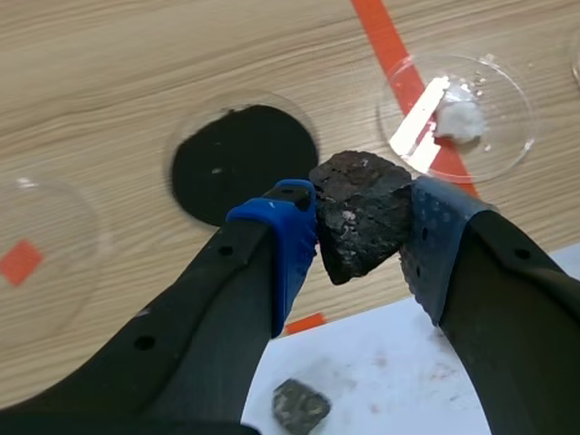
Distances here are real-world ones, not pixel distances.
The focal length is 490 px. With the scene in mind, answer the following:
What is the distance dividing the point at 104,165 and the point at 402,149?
0.574 feet

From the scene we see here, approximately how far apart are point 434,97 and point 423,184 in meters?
0.179

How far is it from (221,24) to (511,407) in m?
0.301

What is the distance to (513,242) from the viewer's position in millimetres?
103

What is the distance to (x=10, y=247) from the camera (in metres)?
0.276

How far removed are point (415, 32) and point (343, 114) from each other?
3.17 inches

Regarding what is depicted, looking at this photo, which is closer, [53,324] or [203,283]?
[203,283]

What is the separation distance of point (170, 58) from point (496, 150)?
0.213 metres

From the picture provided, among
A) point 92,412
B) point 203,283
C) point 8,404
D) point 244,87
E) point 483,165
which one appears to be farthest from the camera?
point 244,87

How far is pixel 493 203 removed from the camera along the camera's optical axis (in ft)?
0.863

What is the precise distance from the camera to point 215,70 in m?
0.314

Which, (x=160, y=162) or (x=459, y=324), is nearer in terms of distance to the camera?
(x=459, y=324)

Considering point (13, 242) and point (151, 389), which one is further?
point (13, 242)

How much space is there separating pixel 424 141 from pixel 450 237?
177 mm

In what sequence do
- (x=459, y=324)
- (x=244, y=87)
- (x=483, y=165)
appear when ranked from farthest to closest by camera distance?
(x=244, y=87)
(x=483, y=165)
(x=459, y=324)

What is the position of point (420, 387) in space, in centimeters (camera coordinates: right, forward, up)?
(6.2, 23.0, -8.0)

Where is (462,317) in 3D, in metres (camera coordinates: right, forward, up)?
(0.042, 0.117, -0.024)

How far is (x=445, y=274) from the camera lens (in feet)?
0.396

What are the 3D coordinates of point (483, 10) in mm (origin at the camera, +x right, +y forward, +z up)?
(131, 317, 140)

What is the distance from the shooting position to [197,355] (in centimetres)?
8.1

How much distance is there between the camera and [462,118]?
10.60 inches

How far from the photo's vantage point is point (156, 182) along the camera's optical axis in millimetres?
284

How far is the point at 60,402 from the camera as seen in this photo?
0.219 feet
